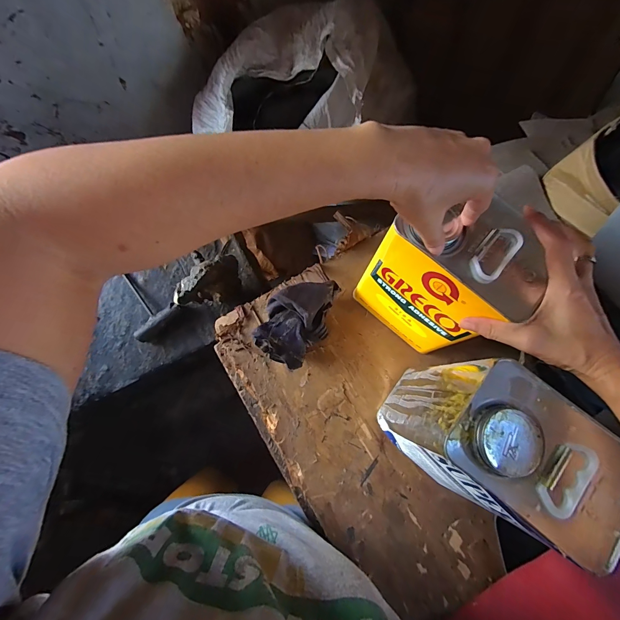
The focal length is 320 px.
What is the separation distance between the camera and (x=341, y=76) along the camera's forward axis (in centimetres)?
61.6

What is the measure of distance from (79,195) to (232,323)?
360 millimetres

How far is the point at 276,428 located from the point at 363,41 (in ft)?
2.389

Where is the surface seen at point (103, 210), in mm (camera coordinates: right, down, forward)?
(-104, -50, 161)

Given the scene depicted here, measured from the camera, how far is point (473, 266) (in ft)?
1.016

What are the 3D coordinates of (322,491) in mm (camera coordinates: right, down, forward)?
(18, 258, 453)

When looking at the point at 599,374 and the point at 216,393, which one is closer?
the point at 599,374

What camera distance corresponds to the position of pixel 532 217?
29.7 centimetres

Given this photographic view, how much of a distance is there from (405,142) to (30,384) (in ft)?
0.774

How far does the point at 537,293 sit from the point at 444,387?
0.417 ft

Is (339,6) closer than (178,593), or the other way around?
(178,593)

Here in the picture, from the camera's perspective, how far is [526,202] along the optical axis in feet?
1.817

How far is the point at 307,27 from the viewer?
0.611 m

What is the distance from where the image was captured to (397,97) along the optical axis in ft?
2.431

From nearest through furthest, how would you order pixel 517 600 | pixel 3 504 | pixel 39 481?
pixel 3 504
pixel 39 481
pixel 517 600

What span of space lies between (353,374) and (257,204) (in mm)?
366

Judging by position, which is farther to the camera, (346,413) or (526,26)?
(526,26)

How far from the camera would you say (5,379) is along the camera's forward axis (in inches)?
5.18

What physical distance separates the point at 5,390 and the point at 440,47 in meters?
1.158

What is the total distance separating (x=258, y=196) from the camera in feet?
0.596

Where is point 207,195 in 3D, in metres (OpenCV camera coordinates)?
(-0.055, -0.062, 0.171)

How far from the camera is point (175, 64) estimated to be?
26.91 inches

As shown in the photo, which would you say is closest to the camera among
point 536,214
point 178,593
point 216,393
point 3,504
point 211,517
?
point 3,504
